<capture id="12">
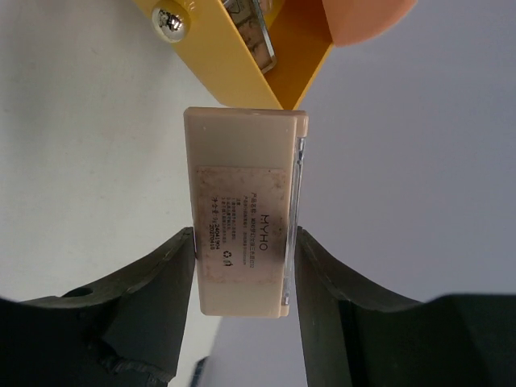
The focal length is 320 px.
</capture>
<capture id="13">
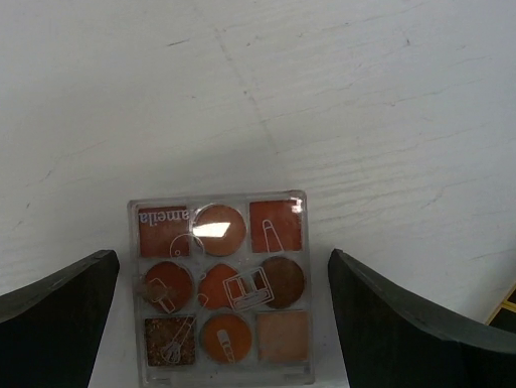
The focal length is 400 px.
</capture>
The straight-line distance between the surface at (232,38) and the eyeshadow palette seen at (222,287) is 0.094 m.
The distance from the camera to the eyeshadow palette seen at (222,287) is 0.145 m.
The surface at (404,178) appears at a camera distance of 0.151 m.
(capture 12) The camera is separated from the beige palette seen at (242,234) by 0.131 m.
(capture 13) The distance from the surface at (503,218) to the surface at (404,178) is 0.040 m.
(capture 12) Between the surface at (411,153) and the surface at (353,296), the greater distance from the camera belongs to the surface at (411,153).
